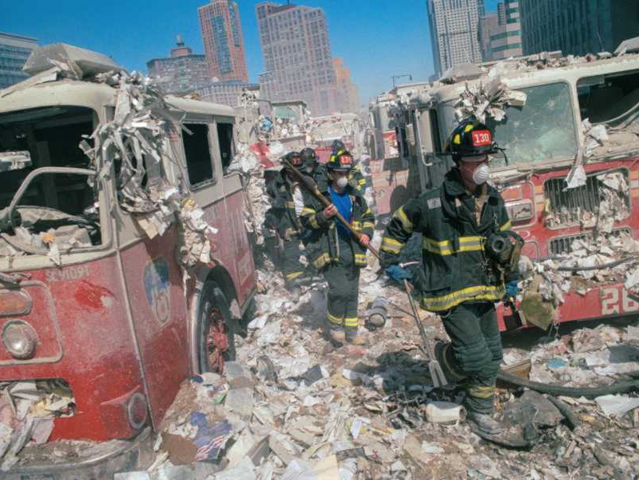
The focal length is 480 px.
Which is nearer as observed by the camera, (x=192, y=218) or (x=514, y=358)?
(x=192, y=218)

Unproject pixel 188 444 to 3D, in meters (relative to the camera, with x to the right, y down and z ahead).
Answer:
(-0.75, 1.18, 2.81)

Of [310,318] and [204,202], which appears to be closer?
[204,202]

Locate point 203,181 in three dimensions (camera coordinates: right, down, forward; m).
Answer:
(-1.04, -0.53, 4.37)

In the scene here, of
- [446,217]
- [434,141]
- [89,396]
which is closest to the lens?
[89,396]

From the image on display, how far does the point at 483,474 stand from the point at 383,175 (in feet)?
20.4

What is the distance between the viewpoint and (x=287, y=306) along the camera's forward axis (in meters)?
6.30

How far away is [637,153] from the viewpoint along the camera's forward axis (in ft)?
13.6

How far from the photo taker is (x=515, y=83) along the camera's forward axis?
14.3 feet

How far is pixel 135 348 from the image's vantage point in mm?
2653

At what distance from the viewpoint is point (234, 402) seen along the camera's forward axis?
326 cm

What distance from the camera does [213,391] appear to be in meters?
3.31

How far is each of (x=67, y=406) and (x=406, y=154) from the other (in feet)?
22.2

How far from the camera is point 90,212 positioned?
2.67 meters

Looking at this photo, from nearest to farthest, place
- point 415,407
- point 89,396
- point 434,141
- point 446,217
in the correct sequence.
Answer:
point 89,396 → point 446,217 → point 415,407 → point 434,141

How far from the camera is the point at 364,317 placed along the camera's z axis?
18.3 ft

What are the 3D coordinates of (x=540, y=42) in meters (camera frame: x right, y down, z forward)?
(23.51, -21.04, 50.83)

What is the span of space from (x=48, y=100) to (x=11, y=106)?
0.21 m

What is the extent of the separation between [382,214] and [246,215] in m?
3.17

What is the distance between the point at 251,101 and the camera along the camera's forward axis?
11994 mm

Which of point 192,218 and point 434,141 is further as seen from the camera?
point 434,141

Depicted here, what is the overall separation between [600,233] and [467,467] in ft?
8.49

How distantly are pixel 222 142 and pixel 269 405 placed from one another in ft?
10.1
